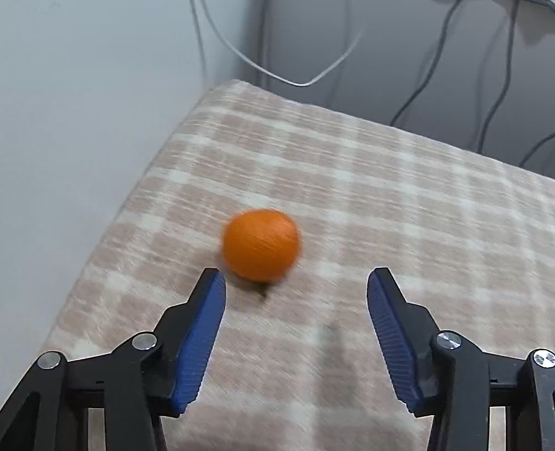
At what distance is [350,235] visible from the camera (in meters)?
0.19

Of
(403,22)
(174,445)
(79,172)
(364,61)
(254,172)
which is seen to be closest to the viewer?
(174,445)

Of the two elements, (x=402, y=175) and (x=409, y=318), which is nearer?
(x=409, y=318)

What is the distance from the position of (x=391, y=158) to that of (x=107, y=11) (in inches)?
8.41

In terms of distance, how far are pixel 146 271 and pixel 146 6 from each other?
139 mm

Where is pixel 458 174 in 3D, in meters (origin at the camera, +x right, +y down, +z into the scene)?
(0.146, -0.038, 0.243)

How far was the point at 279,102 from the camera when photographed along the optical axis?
0.27m

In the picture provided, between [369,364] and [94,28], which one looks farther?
[369,364]

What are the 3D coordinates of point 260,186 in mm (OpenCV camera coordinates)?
(-11, -24, 210)

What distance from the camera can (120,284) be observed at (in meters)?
0.15

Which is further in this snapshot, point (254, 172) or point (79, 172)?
point (254, 172)

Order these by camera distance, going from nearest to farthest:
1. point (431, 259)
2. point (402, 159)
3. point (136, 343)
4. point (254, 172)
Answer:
point (136, 343) < point (431, 259) < point (254, 172) < point (402, 159)

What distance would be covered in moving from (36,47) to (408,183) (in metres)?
0.23

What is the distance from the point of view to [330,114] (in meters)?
0.27

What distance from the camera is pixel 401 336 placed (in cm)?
8.4

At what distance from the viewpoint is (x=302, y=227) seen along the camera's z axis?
0.20 meters

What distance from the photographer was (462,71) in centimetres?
37.6

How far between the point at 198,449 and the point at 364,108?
458 millimetres

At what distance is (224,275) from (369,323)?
0.249ft

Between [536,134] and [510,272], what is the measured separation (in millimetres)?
381

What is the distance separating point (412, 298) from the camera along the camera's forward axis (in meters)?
0.17

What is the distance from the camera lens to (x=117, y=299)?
5.86 inches

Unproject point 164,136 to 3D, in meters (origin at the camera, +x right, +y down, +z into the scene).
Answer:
(-0.080, -0.061, 0.222)
